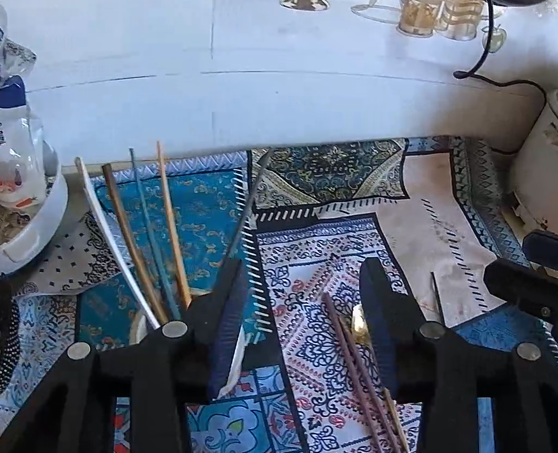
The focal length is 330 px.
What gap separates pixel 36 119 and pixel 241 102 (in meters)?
0.248

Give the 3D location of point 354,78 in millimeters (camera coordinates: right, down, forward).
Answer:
(95, -186, 383)

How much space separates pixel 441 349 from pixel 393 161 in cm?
46.5

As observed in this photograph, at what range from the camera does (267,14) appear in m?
0.302

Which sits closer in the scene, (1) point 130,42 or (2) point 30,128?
(2) point 30,128

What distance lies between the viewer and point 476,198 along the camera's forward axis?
492 millimetres

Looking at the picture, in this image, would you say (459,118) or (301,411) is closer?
(301,411)

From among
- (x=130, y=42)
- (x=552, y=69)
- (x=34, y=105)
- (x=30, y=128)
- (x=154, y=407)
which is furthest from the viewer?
(x=552, y=69)

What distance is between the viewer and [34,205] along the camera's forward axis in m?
0.294

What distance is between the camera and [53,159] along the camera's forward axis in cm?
33.1

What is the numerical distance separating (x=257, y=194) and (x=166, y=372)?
16.25 inches

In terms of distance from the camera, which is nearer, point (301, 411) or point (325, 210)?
point (301, 411)

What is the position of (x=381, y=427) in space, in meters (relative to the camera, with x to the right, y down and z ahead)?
(0.100, 0.215, 0.290)

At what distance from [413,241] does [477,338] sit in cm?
16.5

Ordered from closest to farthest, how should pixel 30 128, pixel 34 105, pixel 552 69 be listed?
pixel 30 128
pixel 34 105
pixel 552 69

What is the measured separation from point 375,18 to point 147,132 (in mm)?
318

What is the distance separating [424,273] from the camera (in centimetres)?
40.8

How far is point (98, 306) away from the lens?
0.345m

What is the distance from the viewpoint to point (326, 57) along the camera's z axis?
35.4 cm

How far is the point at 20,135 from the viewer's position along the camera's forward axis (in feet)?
0.816

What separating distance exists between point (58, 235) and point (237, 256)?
0.813ft

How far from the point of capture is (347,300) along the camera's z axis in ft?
1.258

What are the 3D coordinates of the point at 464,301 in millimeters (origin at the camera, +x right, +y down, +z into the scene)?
(243, 108, 385)
